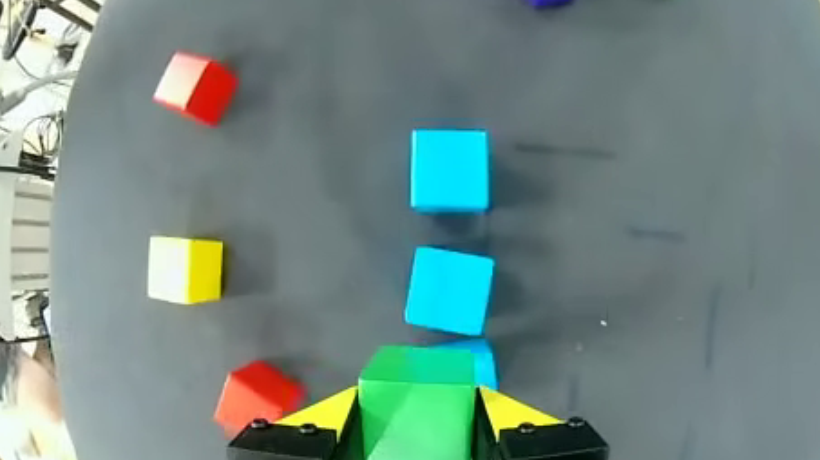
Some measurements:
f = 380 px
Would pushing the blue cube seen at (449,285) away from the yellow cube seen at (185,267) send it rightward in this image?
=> Yes
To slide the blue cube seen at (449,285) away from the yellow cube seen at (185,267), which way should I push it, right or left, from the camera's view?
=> Right
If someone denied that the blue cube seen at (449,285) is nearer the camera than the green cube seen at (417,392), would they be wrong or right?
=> Right
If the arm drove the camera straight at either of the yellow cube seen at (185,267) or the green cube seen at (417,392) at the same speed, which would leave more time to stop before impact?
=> The yellow cube
